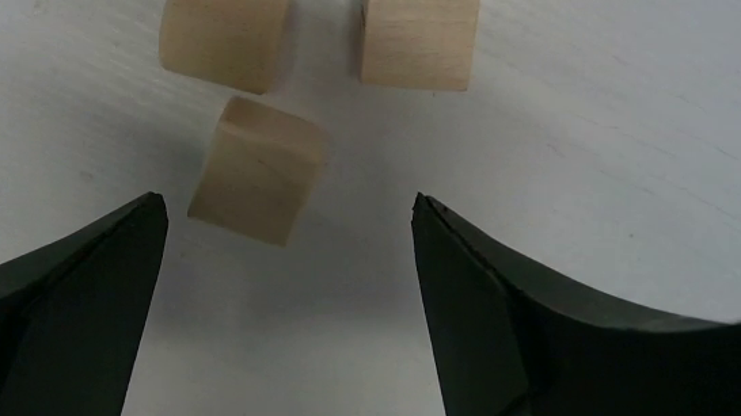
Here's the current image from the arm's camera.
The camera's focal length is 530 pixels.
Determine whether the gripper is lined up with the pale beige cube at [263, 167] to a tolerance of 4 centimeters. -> yes
